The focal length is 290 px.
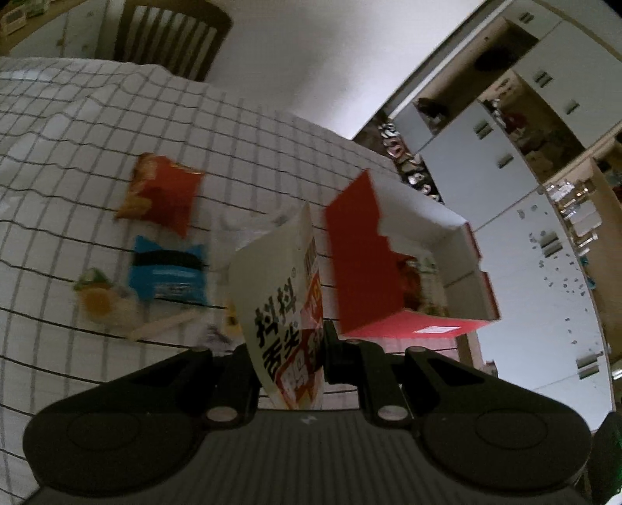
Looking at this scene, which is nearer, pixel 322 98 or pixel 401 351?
pixel 401 351

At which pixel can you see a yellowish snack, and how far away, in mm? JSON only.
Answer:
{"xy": [101, 299], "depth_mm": 206}

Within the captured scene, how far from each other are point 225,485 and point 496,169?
2.335m

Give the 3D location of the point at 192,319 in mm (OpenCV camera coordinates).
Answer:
(-117, 61, 277)

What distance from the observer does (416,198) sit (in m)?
0.450

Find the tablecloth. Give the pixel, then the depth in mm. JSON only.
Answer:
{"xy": [78, 117], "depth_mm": 286}

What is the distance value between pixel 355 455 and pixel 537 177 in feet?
7.220

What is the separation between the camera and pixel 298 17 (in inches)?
31.29

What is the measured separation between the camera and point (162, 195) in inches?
10.22

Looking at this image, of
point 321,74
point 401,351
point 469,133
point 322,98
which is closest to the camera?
point 401,351

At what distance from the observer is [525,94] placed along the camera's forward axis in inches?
67.77

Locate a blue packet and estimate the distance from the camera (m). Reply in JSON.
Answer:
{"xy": [167, 268], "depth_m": 0.253}

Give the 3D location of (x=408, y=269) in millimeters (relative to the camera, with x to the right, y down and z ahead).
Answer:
(153, 15, 425)

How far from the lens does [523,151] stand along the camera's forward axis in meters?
1.786

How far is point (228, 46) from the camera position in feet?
2.848

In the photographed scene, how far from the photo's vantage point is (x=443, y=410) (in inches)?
2.23

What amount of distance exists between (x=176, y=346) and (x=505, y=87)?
2836 mm

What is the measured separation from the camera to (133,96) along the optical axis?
35.7 centimetres

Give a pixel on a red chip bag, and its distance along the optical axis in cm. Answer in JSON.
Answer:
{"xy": [163, 194], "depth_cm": 25.9}

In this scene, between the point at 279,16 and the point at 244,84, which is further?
the point at 244,84

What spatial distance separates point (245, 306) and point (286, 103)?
4.261 ft
